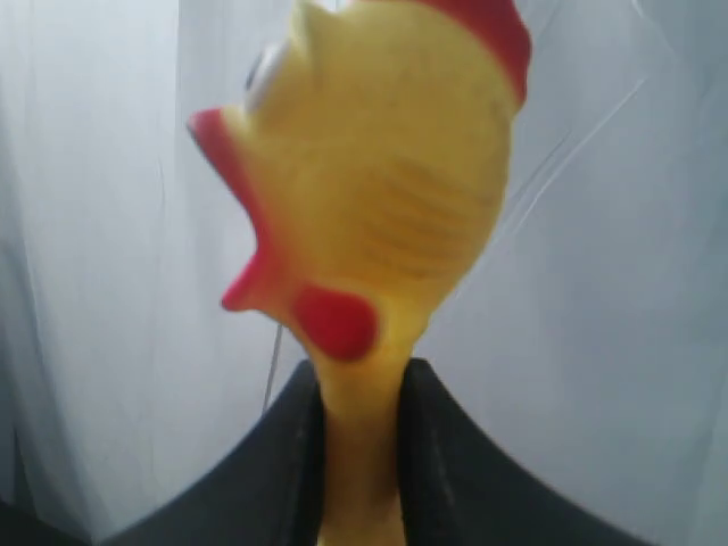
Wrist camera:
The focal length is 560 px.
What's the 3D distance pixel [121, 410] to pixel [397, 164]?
Roughly 706 millimeters in a straight line.

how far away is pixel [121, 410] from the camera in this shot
693 millimeters.

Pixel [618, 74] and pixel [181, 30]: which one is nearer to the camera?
It's pixel [618, 74].

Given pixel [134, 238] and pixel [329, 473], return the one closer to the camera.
Pixel [329, 473] is closer to the camera.

